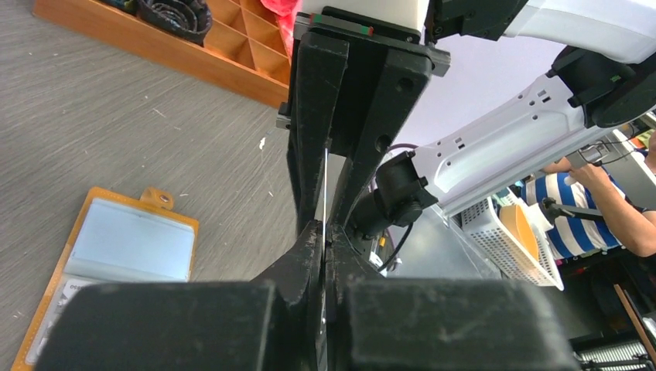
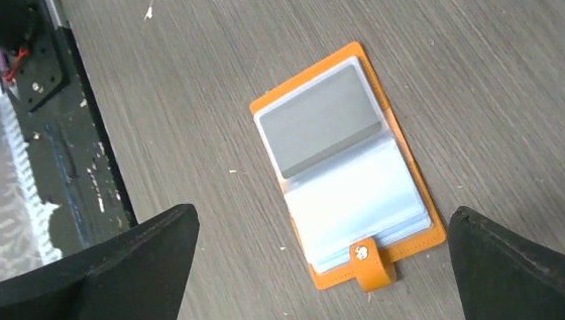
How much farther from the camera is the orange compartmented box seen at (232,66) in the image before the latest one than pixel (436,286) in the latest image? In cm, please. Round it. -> 20 cm
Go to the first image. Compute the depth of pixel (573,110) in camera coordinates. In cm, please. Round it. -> 36 cm
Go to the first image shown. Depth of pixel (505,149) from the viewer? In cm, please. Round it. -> 41 cm
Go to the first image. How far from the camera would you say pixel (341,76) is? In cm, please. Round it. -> 15 cm
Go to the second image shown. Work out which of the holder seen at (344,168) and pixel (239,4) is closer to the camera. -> the holder seen at (344,168)
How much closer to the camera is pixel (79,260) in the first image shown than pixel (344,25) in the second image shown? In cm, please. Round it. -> 7 cm
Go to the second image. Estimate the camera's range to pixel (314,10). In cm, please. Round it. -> 35 cm
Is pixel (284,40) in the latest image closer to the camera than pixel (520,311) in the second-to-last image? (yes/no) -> no
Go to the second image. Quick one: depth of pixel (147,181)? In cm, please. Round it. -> 42 cm
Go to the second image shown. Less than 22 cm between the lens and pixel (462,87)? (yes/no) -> no
